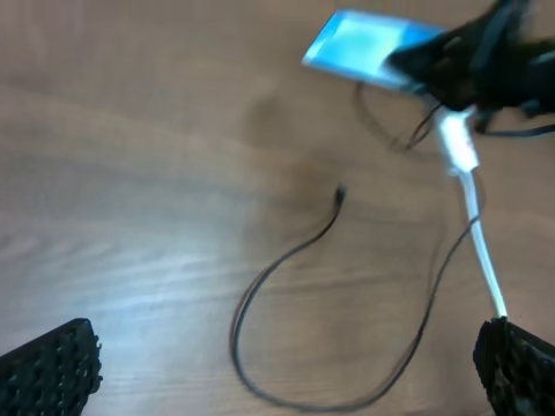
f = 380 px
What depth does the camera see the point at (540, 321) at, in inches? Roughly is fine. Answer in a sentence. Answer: The point at (540, 321) has a depth from the camera of 27 in.
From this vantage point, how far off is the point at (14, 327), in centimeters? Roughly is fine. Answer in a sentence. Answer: The point at (14, 327) has a depth from the camera of 33 cm.
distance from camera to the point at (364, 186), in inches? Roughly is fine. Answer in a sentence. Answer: Measured from the camera, the point at (364, 186) is 23 in away.
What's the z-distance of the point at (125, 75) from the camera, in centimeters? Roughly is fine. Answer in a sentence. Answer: The depth of the point at (125, 75) is 47 cm.
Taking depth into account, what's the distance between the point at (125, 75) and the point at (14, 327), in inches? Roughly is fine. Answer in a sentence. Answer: Taking depth into account, the point at (125, 75) and the point at (14, 327) are 12 in apart.
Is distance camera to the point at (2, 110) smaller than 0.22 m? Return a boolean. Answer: false
